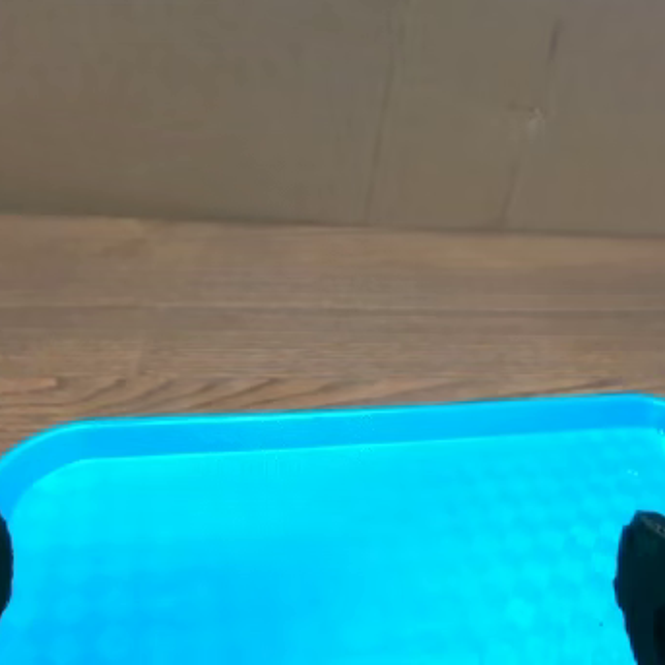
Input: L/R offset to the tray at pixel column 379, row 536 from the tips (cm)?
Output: right by 3.1
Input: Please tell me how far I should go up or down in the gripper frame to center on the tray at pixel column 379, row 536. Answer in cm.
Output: down by 15.1
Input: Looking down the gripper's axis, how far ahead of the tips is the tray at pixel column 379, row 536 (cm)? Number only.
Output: 15.1
